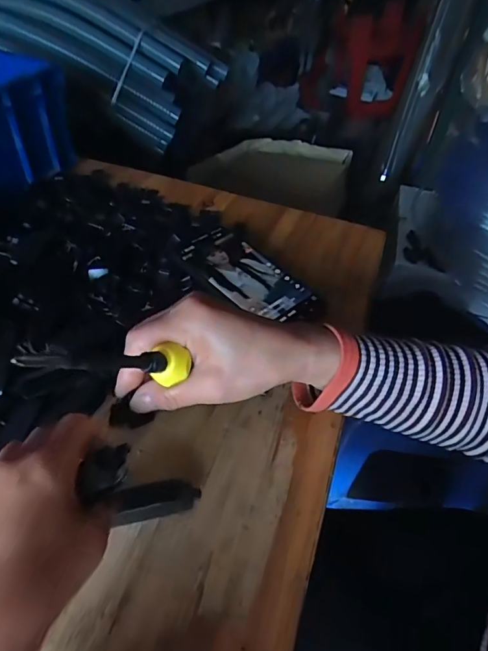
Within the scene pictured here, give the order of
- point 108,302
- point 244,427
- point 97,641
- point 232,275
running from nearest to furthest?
point 97,641, point 244,427, point 108,302, point 232,275

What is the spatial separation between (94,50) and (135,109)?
10.9cm

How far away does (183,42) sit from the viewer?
2.714 feet

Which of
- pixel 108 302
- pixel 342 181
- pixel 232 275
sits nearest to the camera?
pixel 108 302

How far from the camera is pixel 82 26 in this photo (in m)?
0.73

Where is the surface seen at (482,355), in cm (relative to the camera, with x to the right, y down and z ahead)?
(18.4, 2.3, 32.6)

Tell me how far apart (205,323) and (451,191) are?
2.808 feet

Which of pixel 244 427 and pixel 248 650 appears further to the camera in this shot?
pixel 244 427

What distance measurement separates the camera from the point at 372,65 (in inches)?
86.91

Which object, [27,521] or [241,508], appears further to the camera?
[241,508]

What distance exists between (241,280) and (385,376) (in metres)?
0.19

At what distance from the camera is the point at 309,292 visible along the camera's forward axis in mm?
426

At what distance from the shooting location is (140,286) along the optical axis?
16.53 inches

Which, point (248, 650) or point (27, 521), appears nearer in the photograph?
point (27, 521)

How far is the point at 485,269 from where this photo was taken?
83.3 centimetres

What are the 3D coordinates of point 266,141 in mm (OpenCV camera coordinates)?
(61, -497, 1140)

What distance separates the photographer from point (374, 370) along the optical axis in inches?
11.31

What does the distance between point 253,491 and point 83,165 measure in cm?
51.8

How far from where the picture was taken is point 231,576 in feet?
0.85

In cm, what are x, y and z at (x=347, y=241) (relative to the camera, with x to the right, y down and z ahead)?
(12.7, -10.4, 51.9)

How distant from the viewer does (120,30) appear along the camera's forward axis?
2.460 ft

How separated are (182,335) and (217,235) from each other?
24.6 cm

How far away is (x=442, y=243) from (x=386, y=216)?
0.35m
